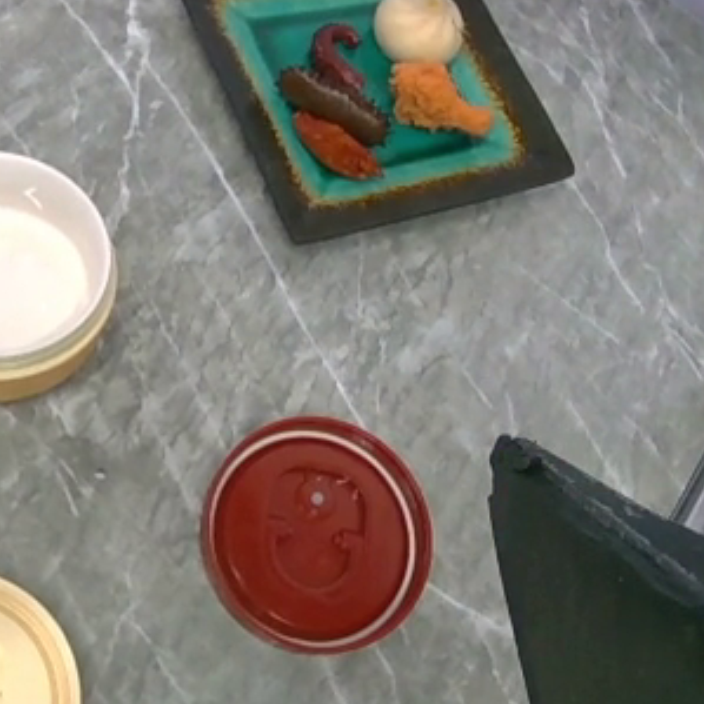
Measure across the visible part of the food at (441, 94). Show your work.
Real size: about 3.6 cm
Endpoints: (437, 128), (446, 67)
Apparent size = sqrt((446 - 437)^2 + (128 - 67)^2) = 62 px
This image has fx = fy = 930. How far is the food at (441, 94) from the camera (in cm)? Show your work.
Depth = focal length * real size / apparent size = 930 * 3.6 / 62 = 54.0 cm
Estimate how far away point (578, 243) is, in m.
0.60
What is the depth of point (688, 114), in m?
0.68
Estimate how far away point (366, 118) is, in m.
0.54
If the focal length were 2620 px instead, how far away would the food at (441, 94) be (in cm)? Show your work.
Depth = focal length * real size / apparent size = 2620 * 3.6 / 62 = 152.1 cm
